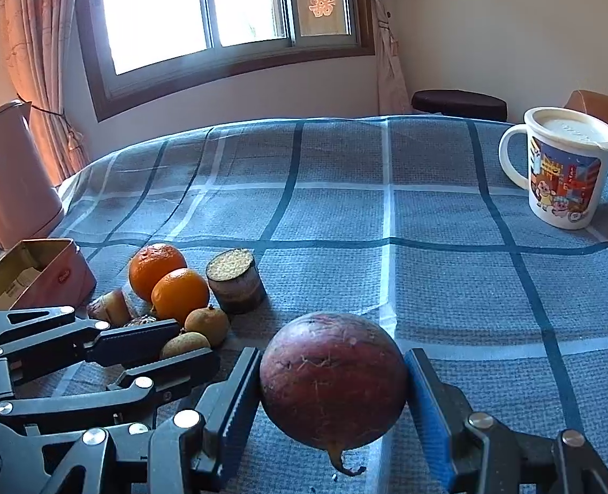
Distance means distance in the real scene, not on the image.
**Question:** Work out how far the spot at pixel (x=58, y=162) is from the spot at pixel (x=499, y=160).
**Answer:** 119.9 cm.

**Question:** In this image, which is closer: the spot at pixel (x=363, y=88) or the spot at pixel (x=479, y=292)?
**Answer:** The spot at pixel (x=479, y=292).

**Question:** Depth ordering question: the spot at pixel (x=405, y=2) in front of the spot at pixel (x=58, y=162) relative to the camera?
**Answer:** No.

**Question:** how far away is the spot at pixel (x=191, y=6) from the camera in this shot
**Answer:** 115.8 cm.

**Question:** Tell me the distance from the camera to the spot at pixel (x=570, y=53).
**Answer:** 128.9 cm.

**Question:** Find the distance between the spot at pixel (x=363, y=88) and the spot at pixel (x=191, y=6).
**Answer:** 131.1 cm.

